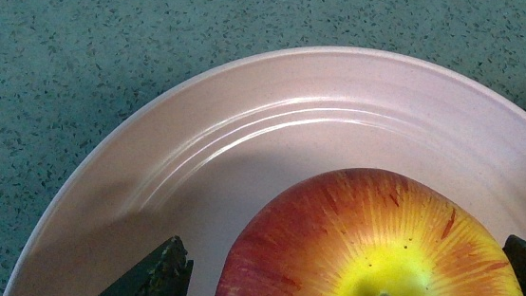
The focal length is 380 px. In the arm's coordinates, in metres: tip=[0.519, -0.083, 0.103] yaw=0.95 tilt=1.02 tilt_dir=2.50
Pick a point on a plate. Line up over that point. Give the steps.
Plate: pixel (264, 122)
Going straight down, the gripper lands at: (337, 241)
Gap right in the picture ≈ -0.024 m
Gap up in the picture ≈ 0.054 m
Picture right, in the arm's axes = (cos(yaw), sin(yaw)) = (cos(0.95), sin(0.95)) = (0.582, 0.813)
Picture up, in the arm's axes = (-sin(yaw), cos(yaw)) = (-0.813, 0.582)
Move = gap right × picture right + gap up × picture up = -0.024 × (0.582, 0.813) + 0.054 × (-0.813, 0.582) = (-0.058, 0.012) m
New position = tip + move = (0.519, -0.083) + (-0.058, 0.012) = (0.461, -0.071) m
Length of the move = √((-0.058)² + 0.012²) = 0.059 m
Lined up already (within 0.02 m)? 0.059 ≥ 0.02, so no
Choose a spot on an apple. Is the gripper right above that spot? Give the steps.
Apple: pixel (362, 279)
Going straight down, the gripper lands at: (337, 241)
Gap right in the picture ≈ 0.001 m
Gap up in the picture ≈ -0.015 m
Picture right, in the arm's axes = (cos(yaw), sin(yaw)) = (cos(0.95), sin(0.95)) = (0.582, 0.813)
Picture up, in the arm's axes = (-sin(yaw), cos(yaw)) = (-0.813, 0.582)
Move = gap right × picture right + gap up × picture up = 0.001 × (0.582, 0.813) + (-0.015) × (-0.813, 0.582) = (0.013, -0.008) m
New position = tip + move = (0.519, -0.083) + (0.013, -0.008) = (0.532, -0.091) m
Length of the move = √(0.013² + (-0.008)²) = 0.015 m
Lined up (within 0.02 m)? 0.015 < 0.02, so yes
